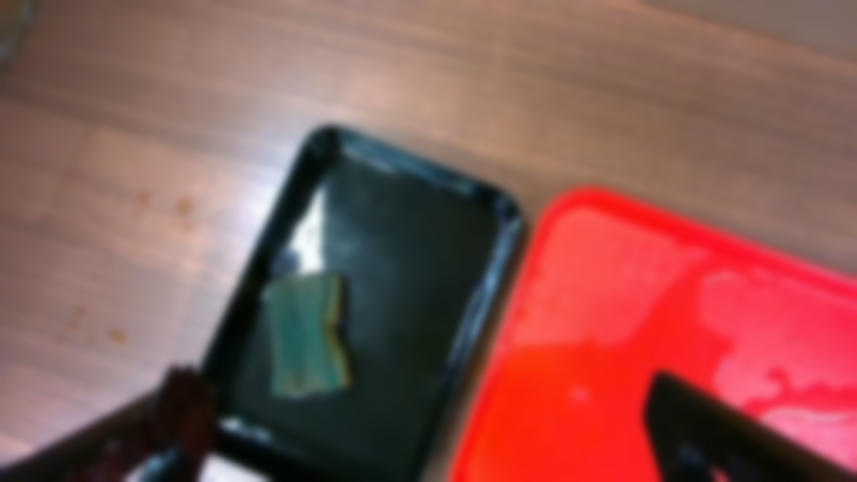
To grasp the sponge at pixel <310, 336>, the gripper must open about 53 mm.
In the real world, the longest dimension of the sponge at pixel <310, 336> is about 97 mm.
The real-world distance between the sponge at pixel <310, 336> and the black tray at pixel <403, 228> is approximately 119 mm.
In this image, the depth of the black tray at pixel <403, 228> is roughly 376 mm.
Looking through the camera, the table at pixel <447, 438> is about 351 mm away.
